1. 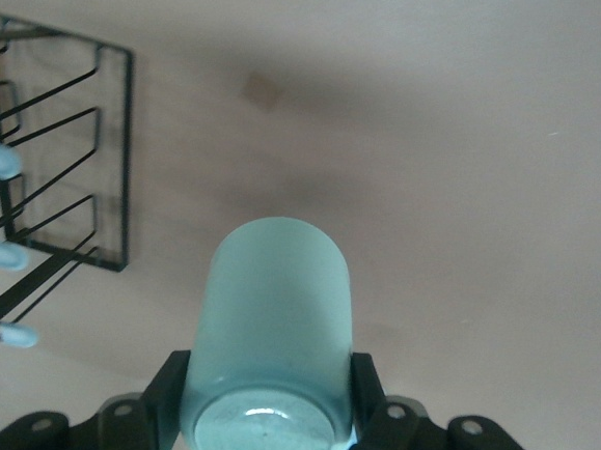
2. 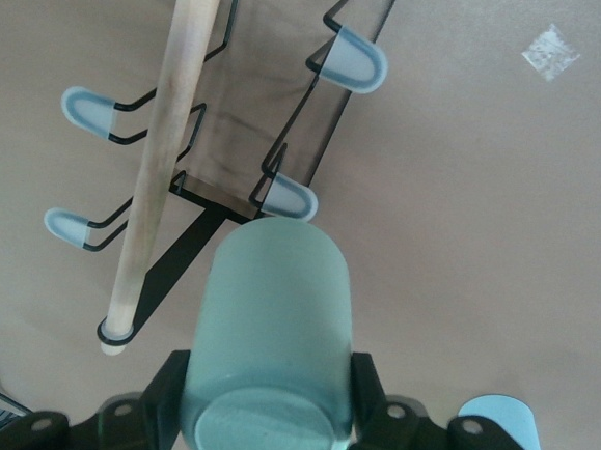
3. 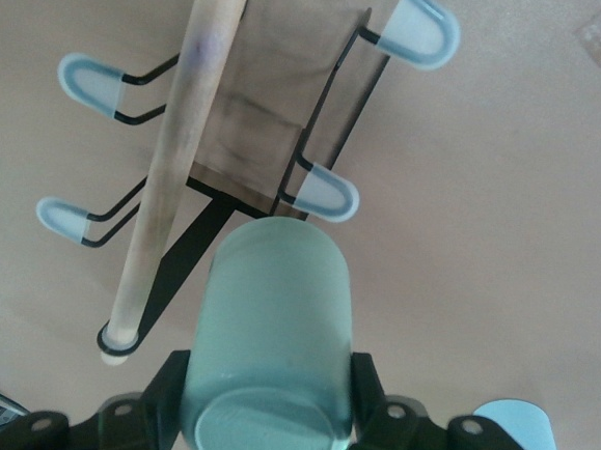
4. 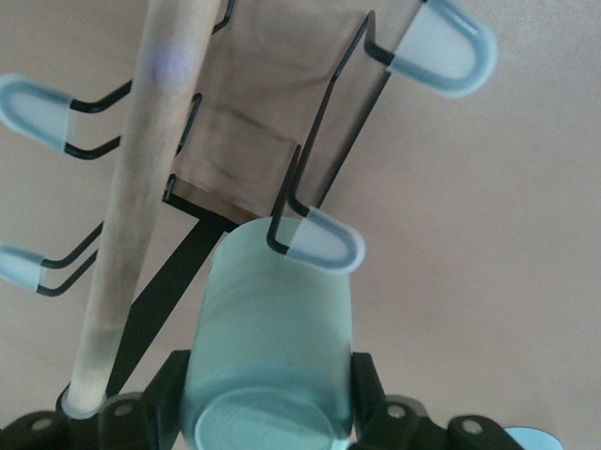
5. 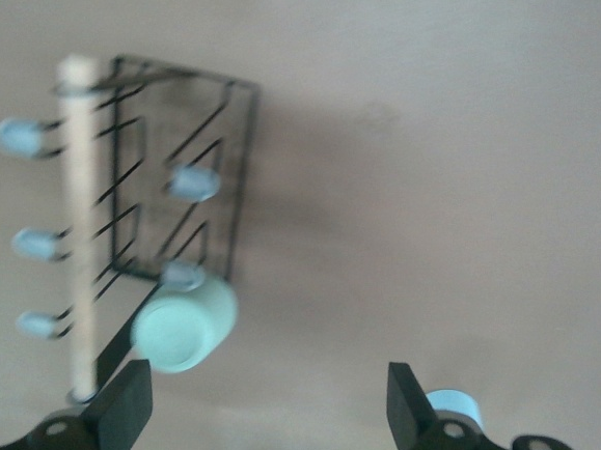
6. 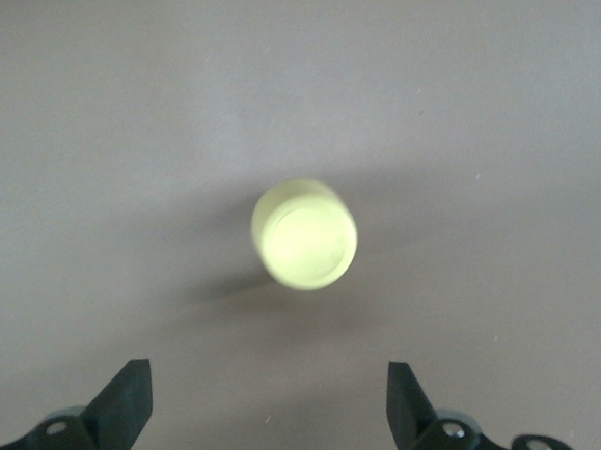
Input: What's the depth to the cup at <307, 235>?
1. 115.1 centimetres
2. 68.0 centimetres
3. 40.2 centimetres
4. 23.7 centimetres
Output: 4.
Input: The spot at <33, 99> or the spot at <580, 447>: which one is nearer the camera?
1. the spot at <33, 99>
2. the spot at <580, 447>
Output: 1.
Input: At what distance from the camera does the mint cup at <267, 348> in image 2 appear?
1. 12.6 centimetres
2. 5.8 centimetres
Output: 1.
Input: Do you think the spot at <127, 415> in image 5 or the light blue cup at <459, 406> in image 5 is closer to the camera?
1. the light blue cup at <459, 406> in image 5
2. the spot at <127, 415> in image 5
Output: 2.
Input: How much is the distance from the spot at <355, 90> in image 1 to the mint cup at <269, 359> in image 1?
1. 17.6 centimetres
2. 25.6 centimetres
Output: 2.
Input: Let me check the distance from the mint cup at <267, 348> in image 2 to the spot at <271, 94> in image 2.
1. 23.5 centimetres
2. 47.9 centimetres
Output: 1.
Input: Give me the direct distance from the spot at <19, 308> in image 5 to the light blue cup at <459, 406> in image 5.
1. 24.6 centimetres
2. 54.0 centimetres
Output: 2.
